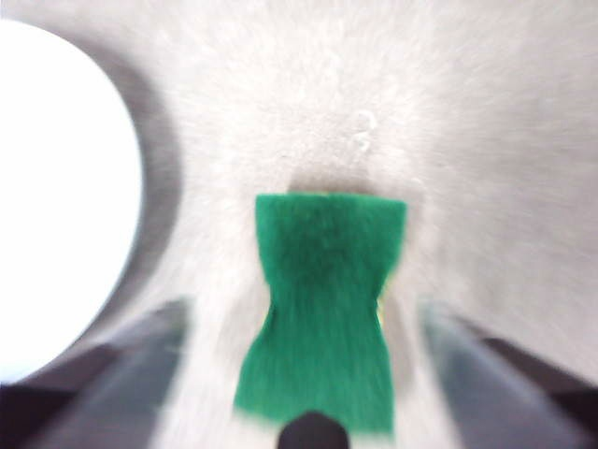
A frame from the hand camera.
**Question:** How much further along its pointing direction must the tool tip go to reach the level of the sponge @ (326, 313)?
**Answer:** 3.6 cm

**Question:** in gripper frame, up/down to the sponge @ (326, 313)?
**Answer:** down: 2.7 cm

